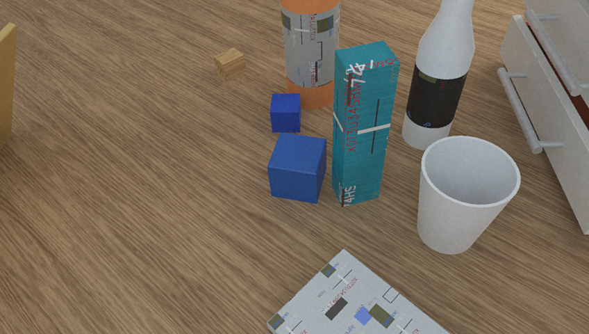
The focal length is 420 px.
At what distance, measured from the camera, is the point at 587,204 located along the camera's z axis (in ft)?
1.412

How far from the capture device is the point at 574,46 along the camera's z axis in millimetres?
466

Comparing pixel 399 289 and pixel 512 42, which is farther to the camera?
pixel 512 42

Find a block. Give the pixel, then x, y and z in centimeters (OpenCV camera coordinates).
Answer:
[297,168], at (0.3, 0.1, 46.7)

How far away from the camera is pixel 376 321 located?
1.135 ft

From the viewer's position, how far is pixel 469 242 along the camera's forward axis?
0.429 meters

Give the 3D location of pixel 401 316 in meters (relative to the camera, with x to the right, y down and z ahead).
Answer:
(0.088, 0.124, 0.347)

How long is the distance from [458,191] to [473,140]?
72mm

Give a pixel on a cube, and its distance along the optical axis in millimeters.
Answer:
(285, 113), 559 millimeters

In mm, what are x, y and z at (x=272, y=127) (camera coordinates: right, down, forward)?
(-30, -54, 580)

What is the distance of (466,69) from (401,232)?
0.195 m

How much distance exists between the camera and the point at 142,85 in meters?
0.675

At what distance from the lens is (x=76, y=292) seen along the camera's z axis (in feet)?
1.457

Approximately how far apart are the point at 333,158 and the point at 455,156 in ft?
0.426

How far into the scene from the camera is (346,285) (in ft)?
1.207

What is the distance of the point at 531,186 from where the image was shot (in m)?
0.504

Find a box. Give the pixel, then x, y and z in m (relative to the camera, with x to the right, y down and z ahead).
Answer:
[362, 119], at (0.064, -0.045, 0.398)

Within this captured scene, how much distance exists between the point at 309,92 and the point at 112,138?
0.288 meters

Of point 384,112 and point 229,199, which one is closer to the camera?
point 384,112
